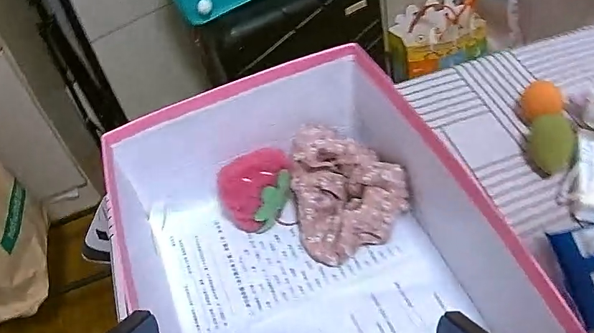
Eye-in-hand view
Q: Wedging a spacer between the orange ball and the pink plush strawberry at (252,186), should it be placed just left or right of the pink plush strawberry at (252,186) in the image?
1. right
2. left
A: 1
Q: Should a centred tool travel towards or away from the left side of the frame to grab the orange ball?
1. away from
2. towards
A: 1
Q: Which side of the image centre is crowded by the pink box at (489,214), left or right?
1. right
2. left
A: 1
